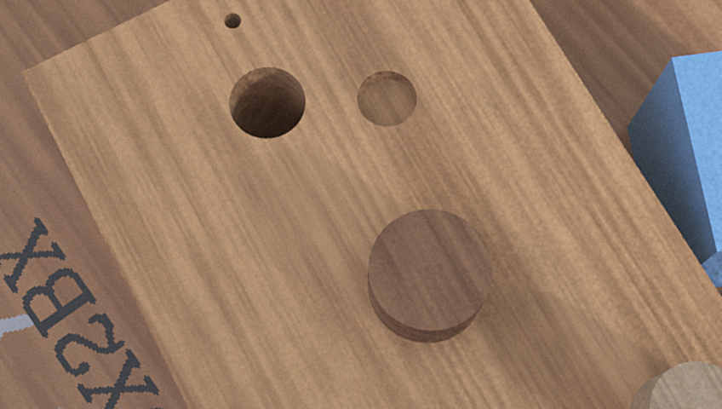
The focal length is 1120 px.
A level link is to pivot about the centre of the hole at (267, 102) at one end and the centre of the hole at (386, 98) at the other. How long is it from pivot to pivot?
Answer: 3.5 centimetres
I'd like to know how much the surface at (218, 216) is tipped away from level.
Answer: 0°
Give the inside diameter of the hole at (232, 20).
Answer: 0.5 centimetres
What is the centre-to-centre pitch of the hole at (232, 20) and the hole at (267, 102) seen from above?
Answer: 2.8 centimetres
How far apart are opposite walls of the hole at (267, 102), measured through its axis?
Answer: 2.3 centimetres
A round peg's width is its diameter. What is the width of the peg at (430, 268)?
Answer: 3.3 centimetres
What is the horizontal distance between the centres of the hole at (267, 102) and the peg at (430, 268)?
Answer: 7.1 centimetres
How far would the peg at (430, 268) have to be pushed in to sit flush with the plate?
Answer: 2.0 centimetres
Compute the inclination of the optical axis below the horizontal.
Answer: 74°
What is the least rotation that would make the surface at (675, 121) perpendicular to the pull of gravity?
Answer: 90°
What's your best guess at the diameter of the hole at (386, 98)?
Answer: 1.8 centimetres
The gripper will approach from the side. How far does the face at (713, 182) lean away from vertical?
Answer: 90°
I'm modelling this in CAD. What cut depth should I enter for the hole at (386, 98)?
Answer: 0.6 centimetres
